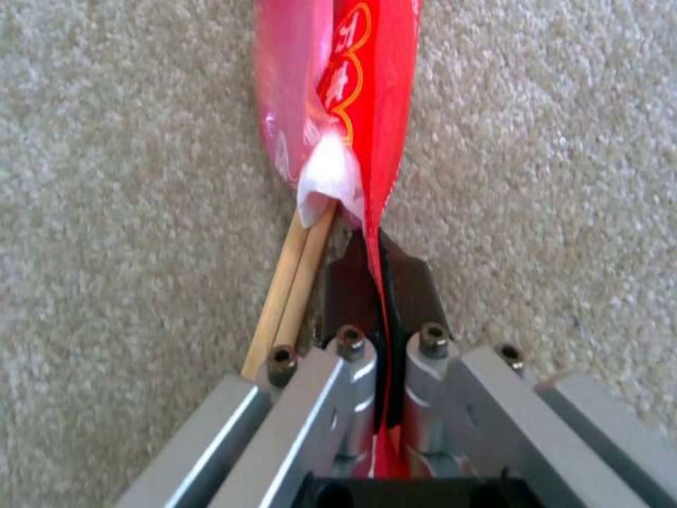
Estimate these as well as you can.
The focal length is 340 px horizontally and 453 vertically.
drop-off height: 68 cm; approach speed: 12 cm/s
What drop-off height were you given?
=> The drop-off height is 68 cm.
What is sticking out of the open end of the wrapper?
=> Two light wooden sticks are poking out of it.
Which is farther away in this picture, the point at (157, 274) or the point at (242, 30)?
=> It would be the point at (242, 30).
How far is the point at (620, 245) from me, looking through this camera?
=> The camera is 15.5 centimetres from the point at (620, 245).
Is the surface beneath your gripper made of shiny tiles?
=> No, it is a beige carpet.
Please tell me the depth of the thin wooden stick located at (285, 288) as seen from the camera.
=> I'd say 15.6 centimetres.
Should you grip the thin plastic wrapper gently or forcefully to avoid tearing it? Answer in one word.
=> Gently
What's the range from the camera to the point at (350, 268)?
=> Close to 12.4 centimetres.
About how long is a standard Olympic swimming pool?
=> About 50 metres
